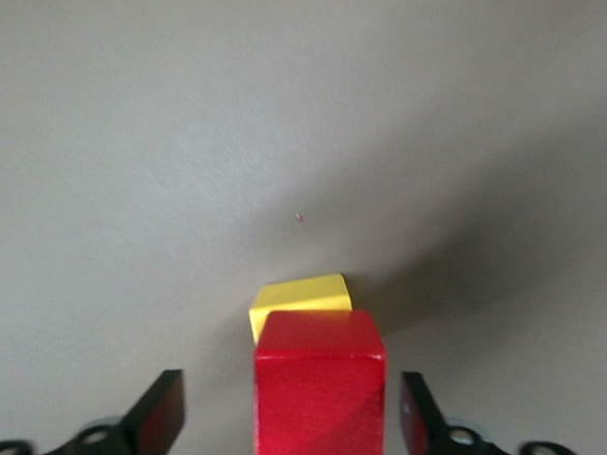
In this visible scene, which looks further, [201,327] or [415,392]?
[201,327]

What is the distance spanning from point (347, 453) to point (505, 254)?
15.2cm

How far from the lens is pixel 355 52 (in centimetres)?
22.4

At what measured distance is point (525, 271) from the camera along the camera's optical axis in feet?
0.789

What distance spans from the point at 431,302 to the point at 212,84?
181 millimetres

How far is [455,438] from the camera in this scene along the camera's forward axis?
10.4 cm

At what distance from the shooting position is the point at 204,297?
0.244 meters

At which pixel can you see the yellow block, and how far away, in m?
(299, 298), 0.209 m

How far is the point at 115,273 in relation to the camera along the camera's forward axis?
9.58 inches

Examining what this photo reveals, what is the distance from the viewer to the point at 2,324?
0.248 metres

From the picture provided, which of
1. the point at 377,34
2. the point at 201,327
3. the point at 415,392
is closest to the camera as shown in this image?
the point at 415,392

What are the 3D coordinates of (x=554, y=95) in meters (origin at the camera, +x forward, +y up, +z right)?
(0.226, 0.076, 0.144)

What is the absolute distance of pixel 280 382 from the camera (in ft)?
0.505

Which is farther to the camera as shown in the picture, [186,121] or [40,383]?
[40,383]

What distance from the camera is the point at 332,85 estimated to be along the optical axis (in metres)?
0.227

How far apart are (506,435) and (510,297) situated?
93 millimetres

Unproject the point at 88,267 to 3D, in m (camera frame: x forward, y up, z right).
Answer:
(0.243, -0.024, -0.128)

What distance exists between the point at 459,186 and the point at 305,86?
0.106 metres
